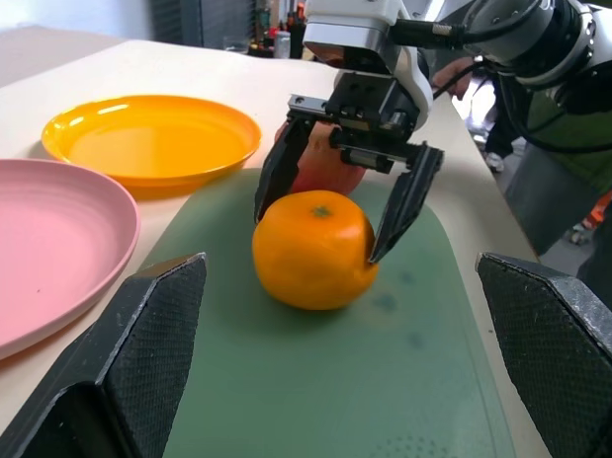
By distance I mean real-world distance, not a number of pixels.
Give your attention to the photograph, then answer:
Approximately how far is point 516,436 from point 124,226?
0.256 metres

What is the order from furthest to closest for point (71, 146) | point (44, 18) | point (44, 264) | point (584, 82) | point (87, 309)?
1. point (44, 18)
2. point (71, 146)
3. point (584, 82)
4. point (44, 264)
5. point (87, 309)

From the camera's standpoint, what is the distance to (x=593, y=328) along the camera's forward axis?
61 mm

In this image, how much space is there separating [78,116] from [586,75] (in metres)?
0.461

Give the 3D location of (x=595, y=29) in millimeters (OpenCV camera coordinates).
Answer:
(220, -153, 292)

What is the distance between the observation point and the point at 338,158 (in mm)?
281

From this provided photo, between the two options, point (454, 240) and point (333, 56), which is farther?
point (454, 240)

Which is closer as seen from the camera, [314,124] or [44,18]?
[314,124]

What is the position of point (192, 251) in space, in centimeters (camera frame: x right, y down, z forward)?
(-7.7, 1.5, 26.5)

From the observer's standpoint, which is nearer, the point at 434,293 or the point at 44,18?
the point at 434,293

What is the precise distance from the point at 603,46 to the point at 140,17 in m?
1.110

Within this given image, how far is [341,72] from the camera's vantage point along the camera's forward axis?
242 millimetres

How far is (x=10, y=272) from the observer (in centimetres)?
23.3

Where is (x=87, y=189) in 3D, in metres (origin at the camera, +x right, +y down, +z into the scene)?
(-0.161, -0.030, 0.285)

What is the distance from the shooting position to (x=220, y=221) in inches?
11.63

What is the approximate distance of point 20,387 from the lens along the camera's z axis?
0.586ft

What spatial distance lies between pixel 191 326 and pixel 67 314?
134 mm

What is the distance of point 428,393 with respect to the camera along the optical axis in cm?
19.6

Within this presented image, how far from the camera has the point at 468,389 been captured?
0.656ft

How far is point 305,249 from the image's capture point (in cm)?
19.9

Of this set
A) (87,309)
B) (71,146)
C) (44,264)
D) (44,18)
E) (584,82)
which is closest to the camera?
(87,309)

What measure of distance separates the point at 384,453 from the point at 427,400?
1.48 inches
